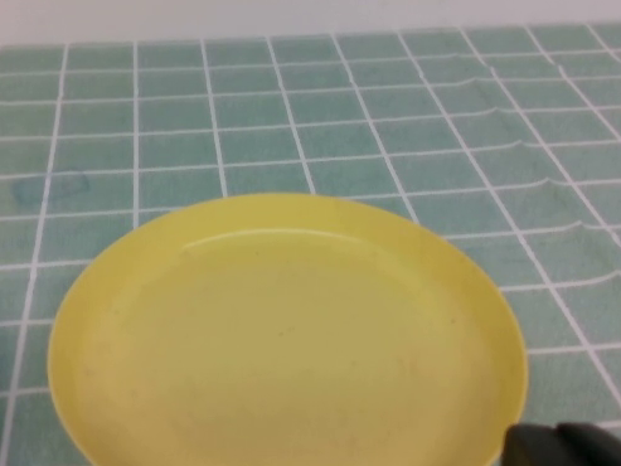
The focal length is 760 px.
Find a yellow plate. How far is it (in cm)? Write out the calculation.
Pixel: (282, 358)
Opposite edges: (48, 369), (527, 369)
Apparent span = 527 - 48 = 479 px
True span ≈ 18.6 cm
Distance from the camera = focal length * true span / apparent span = 760 * 18.6 / 479 = 29.5 cm
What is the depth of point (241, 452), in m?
0.29
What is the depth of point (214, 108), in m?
0.46
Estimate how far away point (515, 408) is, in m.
0.29
